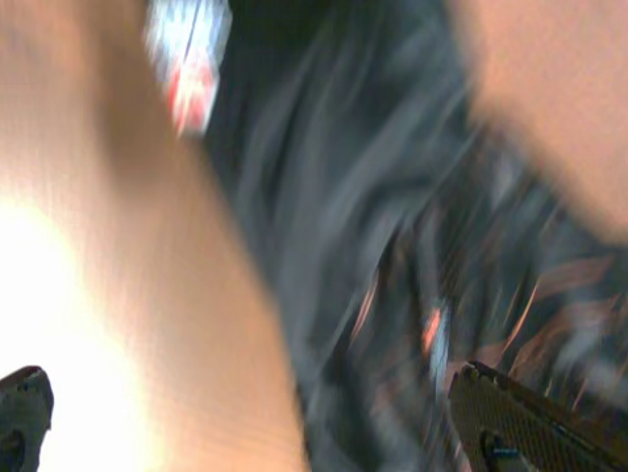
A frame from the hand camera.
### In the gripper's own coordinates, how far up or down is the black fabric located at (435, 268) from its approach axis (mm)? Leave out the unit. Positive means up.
-75

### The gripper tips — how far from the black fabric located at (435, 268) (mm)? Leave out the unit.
230

